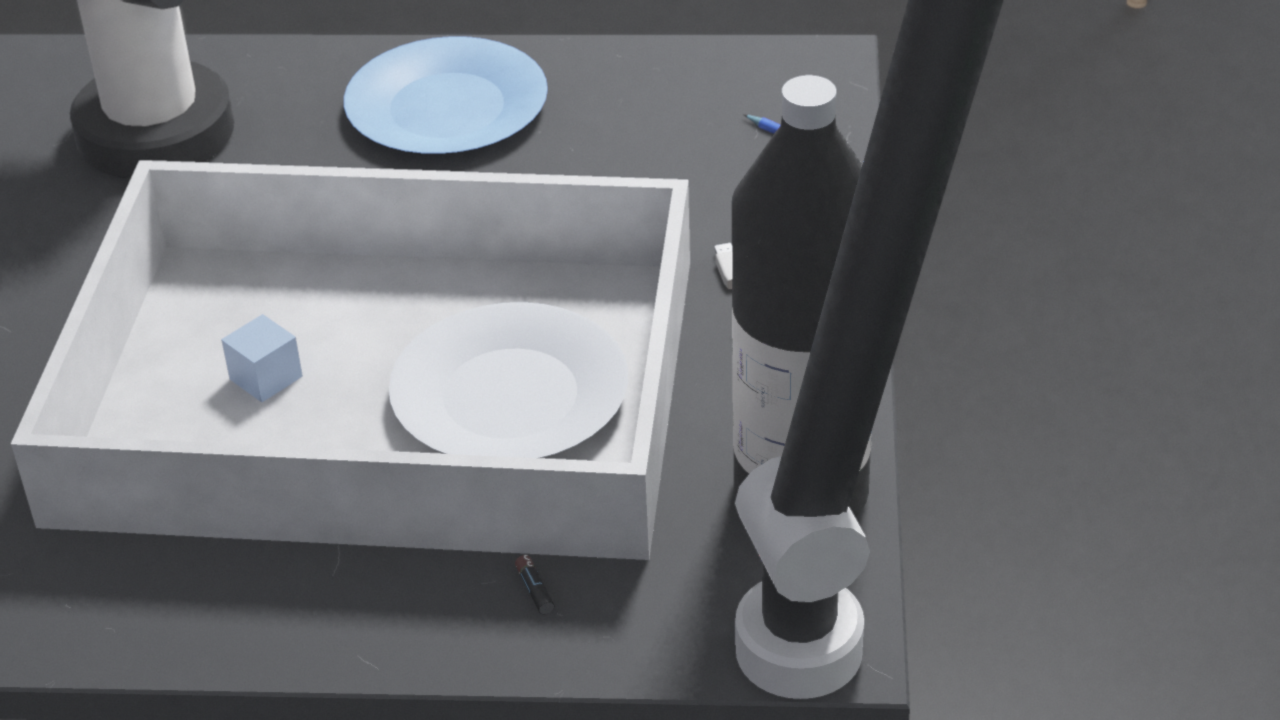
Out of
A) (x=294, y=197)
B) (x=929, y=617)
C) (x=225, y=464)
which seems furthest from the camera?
(x=929, y=617)

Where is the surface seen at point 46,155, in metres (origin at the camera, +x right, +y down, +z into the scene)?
(-0.468, -0.161, 1.768)

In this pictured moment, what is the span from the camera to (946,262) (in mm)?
2781

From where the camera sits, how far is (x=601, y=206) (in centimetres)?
160.2

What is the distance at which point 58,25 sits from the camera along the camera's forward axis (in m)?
3.258

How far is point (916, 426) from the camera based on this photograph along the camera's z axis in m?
2.559

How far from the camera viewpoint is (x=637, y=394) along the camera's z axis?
152.9cm

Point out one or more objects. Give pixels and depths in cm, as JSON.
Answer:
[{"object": "block", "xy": [262, 357], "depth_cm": 151.6}]

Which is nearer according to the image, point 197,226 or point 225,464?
point 225,464

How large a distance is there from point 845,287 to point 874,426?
35.3 cm

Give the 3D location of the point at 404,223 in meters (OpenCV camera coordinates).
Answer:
(-0.171, -0.099, 1.631)

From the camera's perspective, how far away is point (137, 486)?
142.0 centimetres

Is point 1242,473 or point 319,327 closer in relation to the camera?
point 319,327

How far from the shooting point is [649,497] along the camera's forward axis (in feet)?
4.594

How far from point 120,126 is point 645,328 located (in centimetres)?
46.1

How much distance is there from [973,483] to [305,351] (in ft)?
3.620

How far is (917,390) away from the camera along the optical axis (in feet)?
8.547

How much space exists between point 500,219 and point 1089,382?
1173 millimetres
